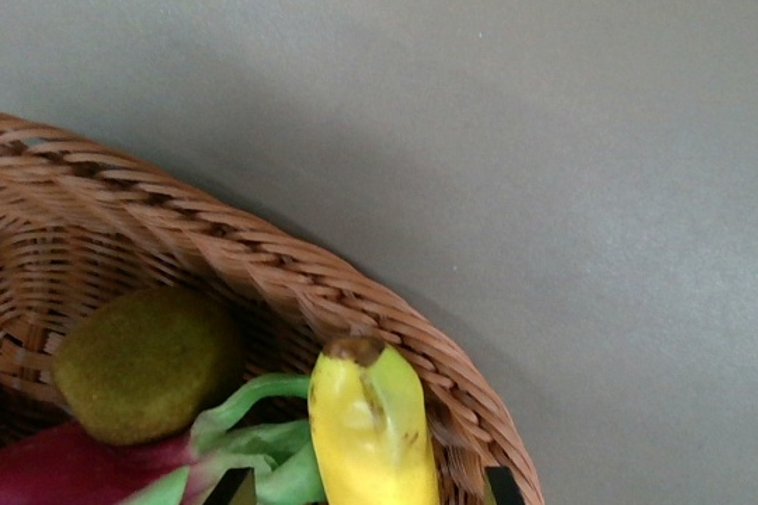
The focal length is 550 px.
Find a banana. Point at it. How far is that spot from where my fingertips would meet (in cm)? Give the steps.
Where the fingertips would meet: pixel (369, 488), depth ≈ 16.4 cm
Banana: pixel (365, 393), depth ≈ 15.6 cm
Ahead = object depth - fingertip depth = 15.6 - 16.4 = -0.8 cm
Right of the fingertips ≈ 0.0 cm
Down from the fingertips ≈ -3.0 cm
Distance = sqrt(ahead^2 + right^2 + down^2) = sqrt((-0.8)^2 + 0.0^2 + (-3.0)^2) = 3.1 cm
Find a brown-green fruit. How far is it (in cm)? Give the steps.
Pixel: (153, 358)
Edge pixels: (112, 300), (188, 424)
Apparent span = sqrt((188 - 112)^2 + (424 - 300)^2) = 145 px
True span ≈ 5.7 cm
Depth = focal length * true span / apparent span = 550 * 5.7 / 145 = 21.6 cm
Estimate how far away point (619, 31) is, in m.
0.218
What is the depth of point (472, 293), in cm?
23.9
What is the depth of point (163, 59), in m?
0.240
